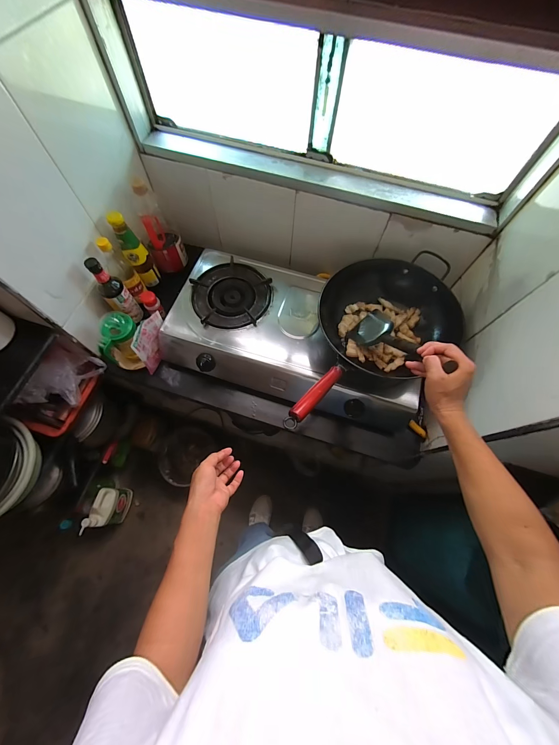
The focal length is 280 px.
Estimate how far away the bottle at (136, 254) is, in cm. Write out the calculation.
Edge pixels: (107, 214), (158, 284)
True size ≈ 24.0 cm
Apparent size = √((158 - 107)² + (284 - 214)²) = 87 px
Distance = focal length · true size / apparent size = 280 · 24.0 / 87 = 77.2 cm
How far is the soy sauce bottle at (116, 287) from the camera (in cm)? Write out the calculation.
Edge pixels: (88, 257), (137, 323)
True size ≈ 21.9 cm
Apparent size = √((137 - 88)² + (323 - 257)²) = 82 px
Distance = focal length · true size / apparent size = 280 · 21.9 / 82 = 74.8 cm
